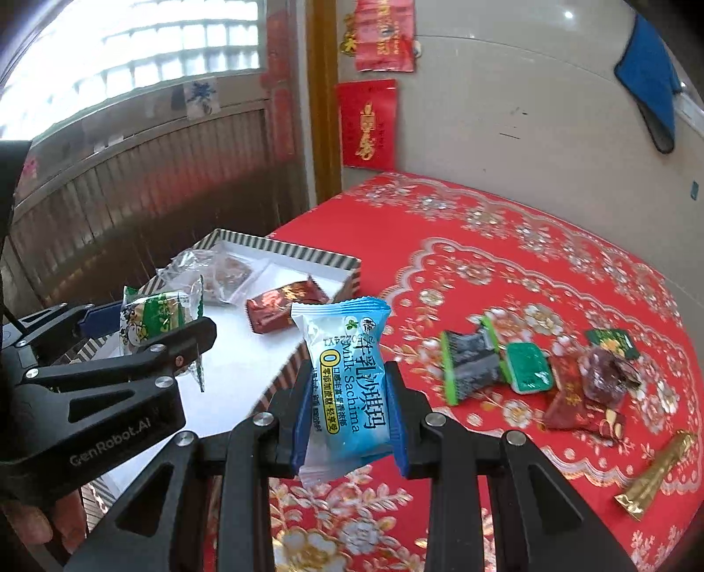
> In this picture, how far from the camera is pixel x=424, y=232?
403 mm
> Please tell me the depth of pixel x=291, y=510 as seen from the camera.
138 mm
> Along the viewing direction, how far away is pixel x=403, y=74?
487 mm
